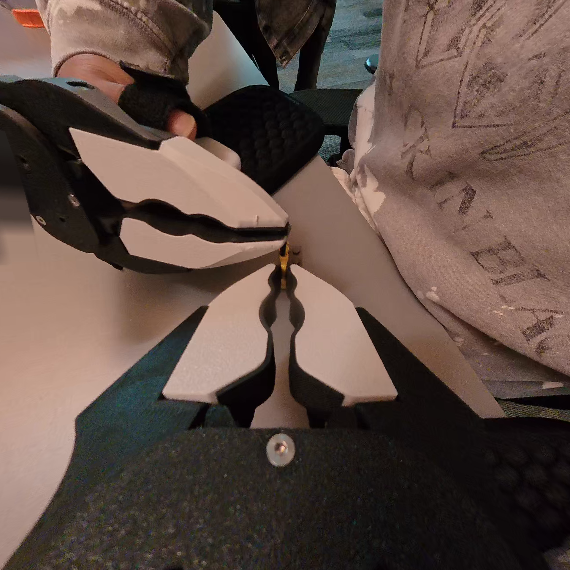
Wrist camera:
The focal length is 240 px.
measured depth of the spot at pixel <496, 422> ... 6.9 in
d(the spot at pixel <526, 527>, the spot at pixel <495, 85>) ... 10.0 in
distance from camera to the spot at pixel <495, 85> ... 5.0 in
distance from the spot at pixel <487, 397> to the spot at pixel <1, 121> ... 12.9 in
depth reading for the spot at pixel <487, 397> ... 7.5 in
